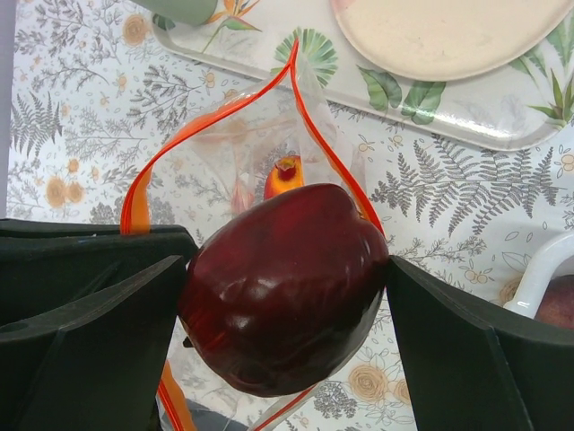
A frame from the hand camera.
The range from the camera to point [503, 387] is seven centimetres.
In this image, the depth of the dark red apple at [278, 313] is roughly eleven centimetres.
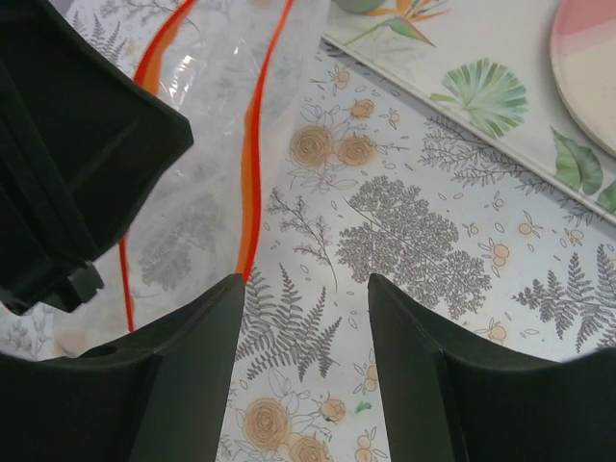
The range from the camera to the bag at [208, 144] is thirty-seven centimetres.
In this image, the depth of point [422, 70] is roughly thirty-two centimetres.
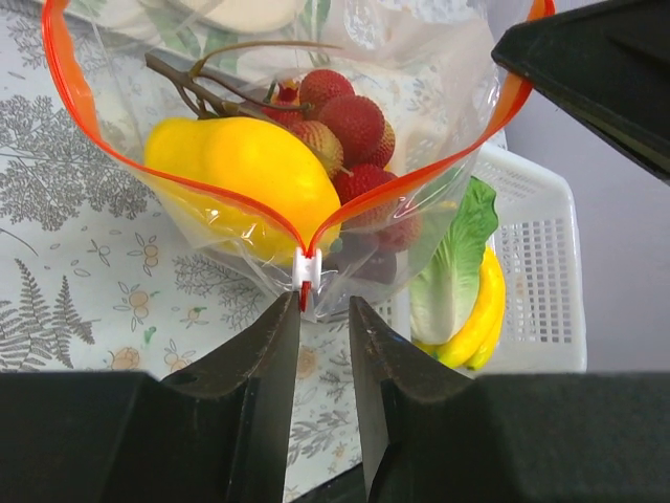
The range from the camera to the white slider at [306, 267] is fifteen centimetres.
In this image, the depth of point [418, 180] is roughly sixteen centimetres.
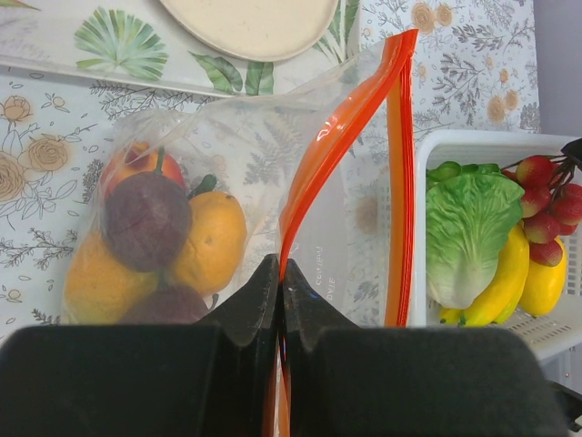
The range from the camera to the green toy lettuce at [464, 228] is thirty-seven centimetres.
In this image, the depth of the thin red-orange zipper strip at [332, 159] is roughly thirteen centimetres.
